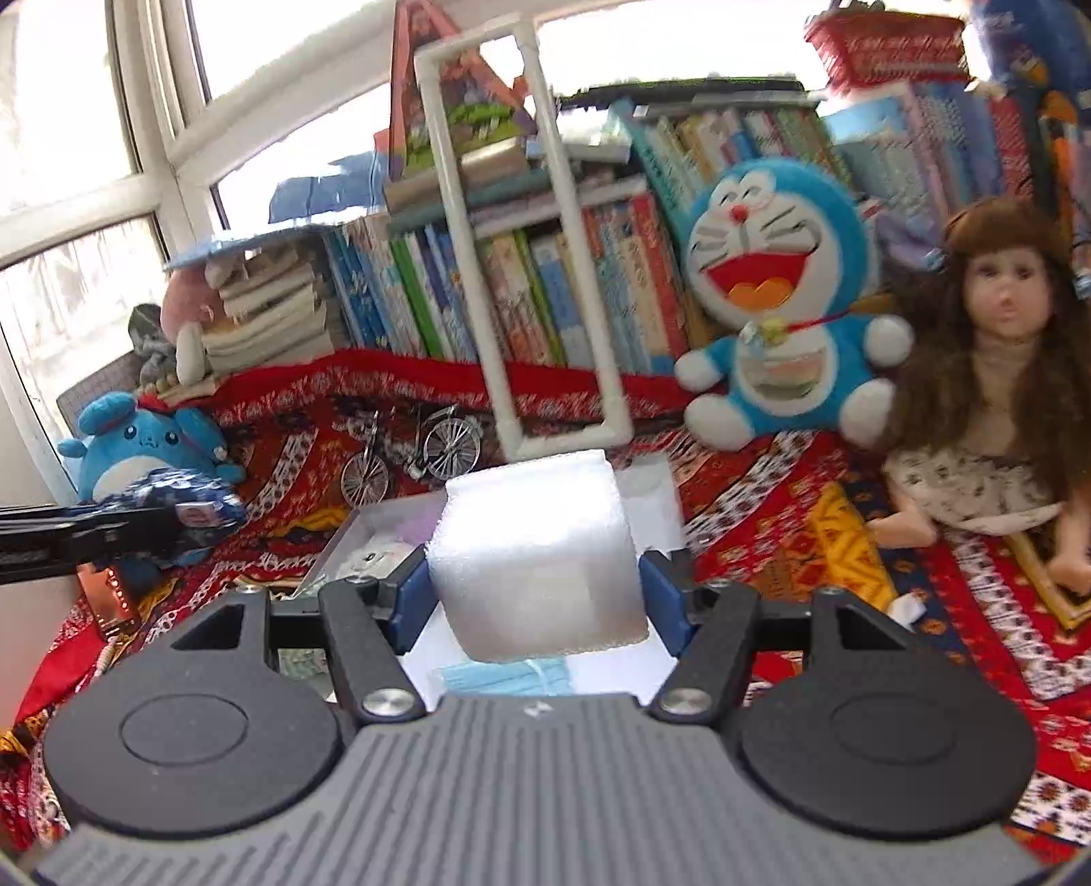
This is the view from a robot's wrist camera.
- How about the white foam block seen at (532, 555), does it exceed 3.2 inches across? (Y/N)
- N
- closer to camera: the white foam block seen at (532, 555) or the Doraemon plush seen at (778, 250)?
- The white foam block is closer.
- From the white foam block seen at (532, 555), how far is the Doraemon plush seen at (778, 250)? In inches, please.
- About 12.8 inches, straight-line.
